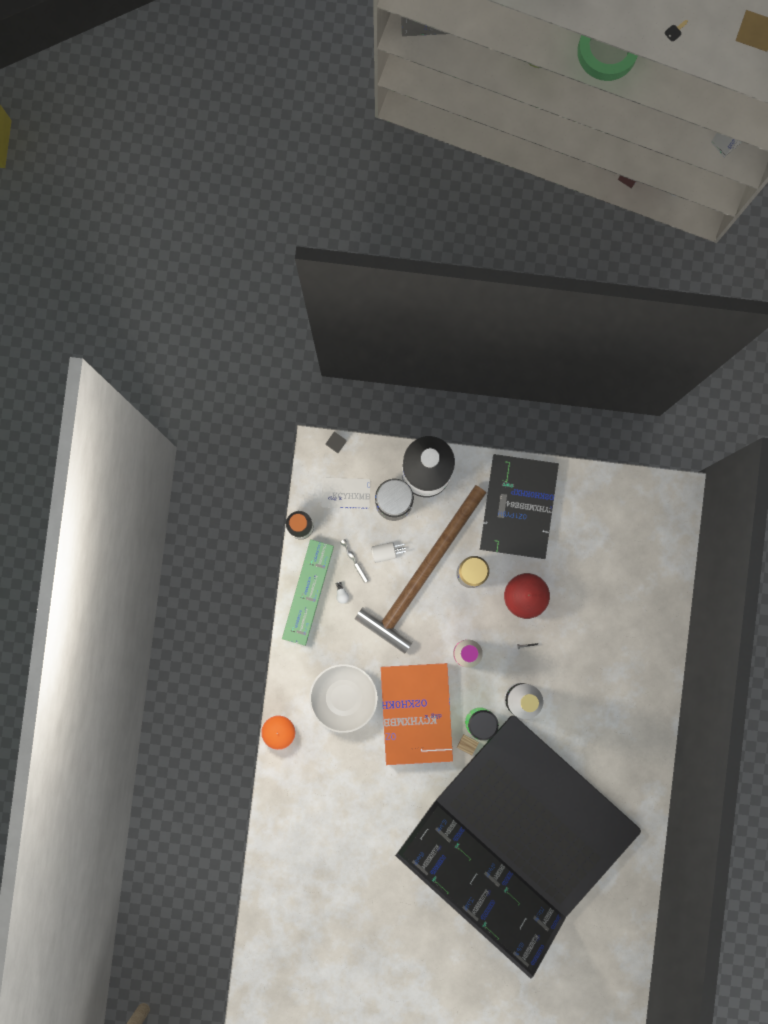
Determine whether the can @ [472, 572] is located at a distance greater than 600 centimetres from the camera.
No
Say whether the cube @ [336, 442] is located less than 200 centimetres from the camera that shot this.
No
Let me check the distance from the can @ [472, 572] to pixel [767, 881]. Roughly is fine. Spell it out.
One hundred forty-three centimetres
